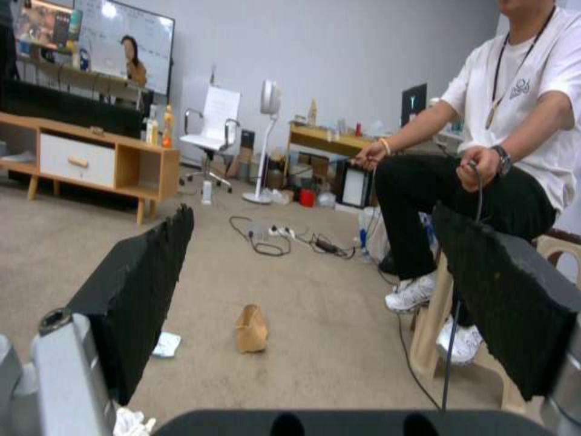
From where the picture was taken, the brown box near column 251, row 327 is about 100 cm away.
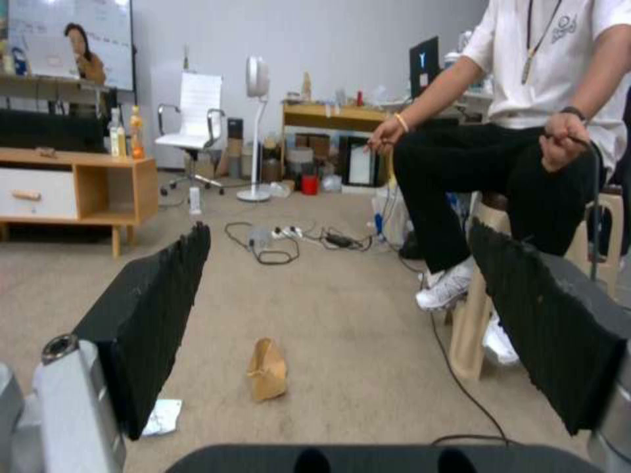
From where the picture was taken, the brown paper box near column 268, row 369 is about 96 cm away.
